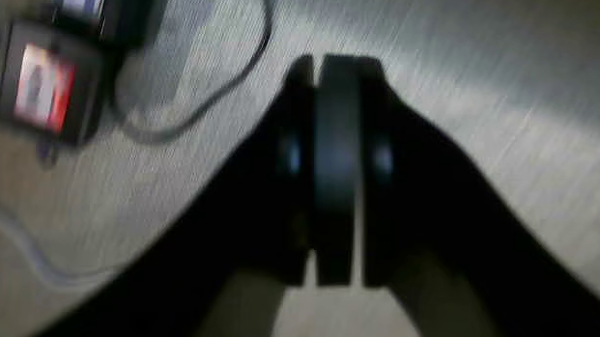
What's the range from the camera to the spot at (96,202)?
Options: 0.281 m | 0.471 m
0.281 m
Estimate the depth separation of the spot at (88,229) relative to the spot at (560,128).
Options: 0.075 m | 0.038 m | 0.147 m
0.038 m
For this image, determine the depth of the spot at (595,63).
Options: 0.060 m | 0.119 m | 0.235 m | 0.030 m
0.235 m
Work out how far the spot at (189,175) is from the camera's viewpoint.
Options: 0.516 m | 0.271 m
0.271 m
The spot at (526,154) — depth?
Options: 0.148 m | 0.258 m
0.258 m
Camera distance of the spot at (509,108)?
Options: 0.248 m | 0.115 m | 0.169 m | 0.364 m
0.248 m
